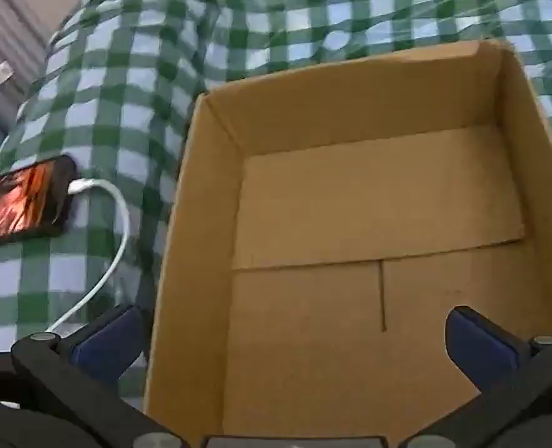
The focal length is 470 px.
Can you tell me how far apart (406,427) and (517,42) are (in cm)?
44.7

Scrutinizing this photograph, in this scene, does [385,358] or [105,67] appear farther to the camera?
[105,67]

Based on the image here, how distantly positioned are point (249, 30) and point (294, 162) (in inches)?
9.78

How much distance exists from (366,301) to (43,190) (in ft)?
0.934

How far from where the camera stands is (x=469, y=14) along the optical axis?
516mm

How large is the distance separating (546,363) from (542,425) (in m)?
0.025

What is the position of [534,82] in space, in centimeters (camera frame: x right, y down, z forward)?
(28.5, -15.3, 44.1)

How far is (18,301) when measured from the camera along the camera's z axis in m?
0.325

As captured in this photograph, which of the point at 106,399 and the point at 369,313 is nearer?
the point at 106,399

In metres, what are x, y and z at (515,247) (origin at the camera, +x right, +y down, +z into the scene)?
(0.195, 0.021, 0.345)

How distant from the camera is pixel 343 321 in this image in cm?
36.9

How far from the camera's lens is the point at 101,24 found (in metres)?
0.500

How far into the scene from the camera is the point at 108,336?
4.55 inches

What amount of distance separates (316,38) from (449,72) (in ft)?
0.910

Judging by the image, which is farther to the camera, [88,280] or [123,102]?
[123,102]

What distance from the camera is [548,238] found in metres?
0.304

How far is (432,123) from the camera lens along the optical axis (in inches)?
16.58

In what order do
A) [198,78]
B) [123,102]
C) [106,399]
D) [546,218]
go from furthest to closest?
[198,78]
[123,102]
[546,218]
[106,399]

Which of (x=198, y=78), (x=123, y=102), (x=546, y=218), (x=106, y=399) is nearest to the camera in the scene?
(x=106, y=399)

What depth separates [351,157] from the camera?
447 millimetres

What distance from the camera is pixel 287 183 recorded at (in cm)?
45.3

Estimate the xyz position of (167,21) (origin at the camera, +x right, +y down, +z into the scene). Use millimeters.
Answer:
(-136, -247, 526)

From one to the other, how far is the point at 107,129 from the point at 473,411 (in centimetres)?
42.4
